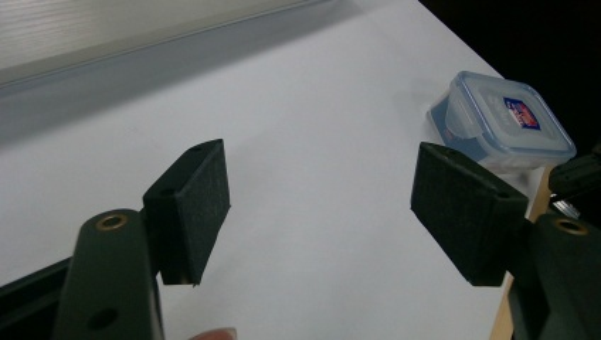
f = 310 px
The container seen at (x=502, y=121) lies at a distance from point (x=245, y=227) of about 23.7 centimeters.
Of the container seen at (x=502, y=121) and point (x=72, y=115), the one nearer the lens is point (x=72, y=115).
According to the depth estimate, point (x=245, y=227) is 18.7 centimeters from the camera.
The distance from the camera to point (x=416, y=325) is 19.7 centimeters.
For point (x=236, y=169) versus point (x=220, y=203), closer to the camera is point (x=220, y=203).
